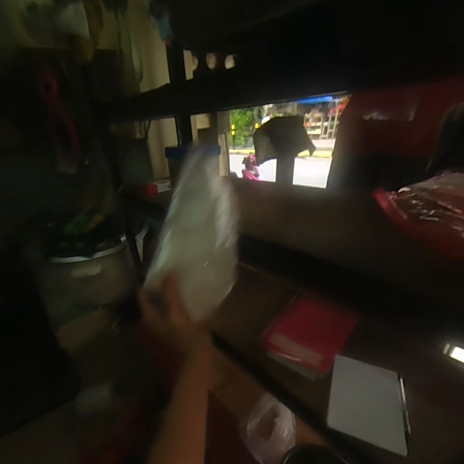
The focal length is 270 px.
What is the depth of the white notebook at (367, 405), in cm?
45.4
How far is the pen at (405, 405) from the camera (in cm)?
44.9
